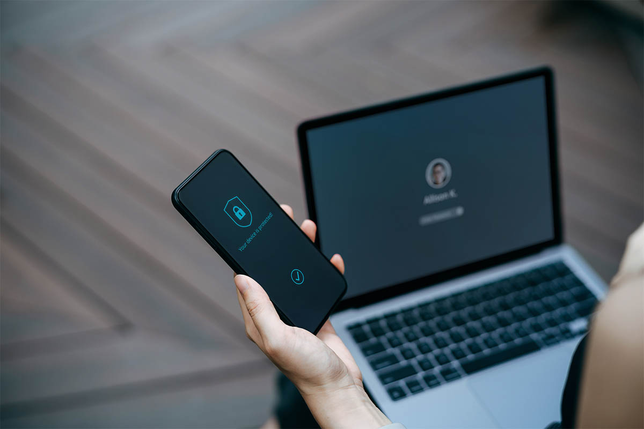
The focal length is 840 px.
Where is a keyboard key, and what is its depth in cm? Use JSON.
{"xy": [499, 356], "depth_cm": 84.5}
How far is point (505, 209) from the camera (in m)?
0.938
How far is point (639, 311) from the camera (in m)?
0.571
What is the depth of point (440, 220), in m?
0.915
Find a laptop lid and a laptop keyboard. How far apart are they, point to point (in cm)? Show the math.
Laptop lid: pixel (434, 183), depth ≈ 90.2 cm
Laptop keyboard: pixel (474, 329), depth ≈ 87.1 cm
Difference in the image plane ≈ 15.7 cm
Depth difference = 90.2 - 87.1 = 3.1 cm
Total distance = √(difference in the image plane² + depth difference²) = √(15.7² + 3.1²) = 16.0 cm
